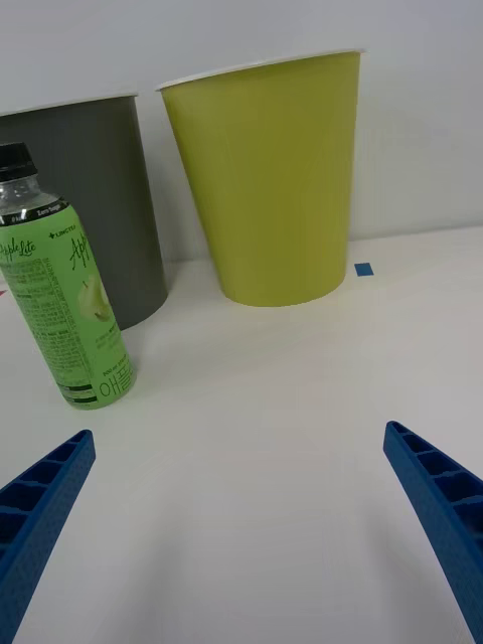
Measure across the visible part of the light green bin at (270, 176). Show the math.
True size ≈ 22.8 cm
Edge pixels: (258, 64), (297, 303)
Apparent size = sqrt((297 - 258)^2 + (303 - 64)^2) = 242 px
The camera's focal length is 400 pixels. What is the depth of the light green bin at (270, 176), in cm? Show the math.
Distance from the camera = focal length * true size / apparent size = 400 * 22.8 / 242 = 37.7 cm
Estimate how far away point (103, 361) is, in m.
0.318
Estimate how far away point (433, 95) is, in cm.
47.6
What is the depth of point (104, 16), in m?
0.445
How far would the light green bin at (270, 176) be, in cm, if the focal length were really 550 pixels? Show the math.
Distance from the camera = focal length * true size / apparent size = 550 * 22.8 / 242 = 51.8 cm
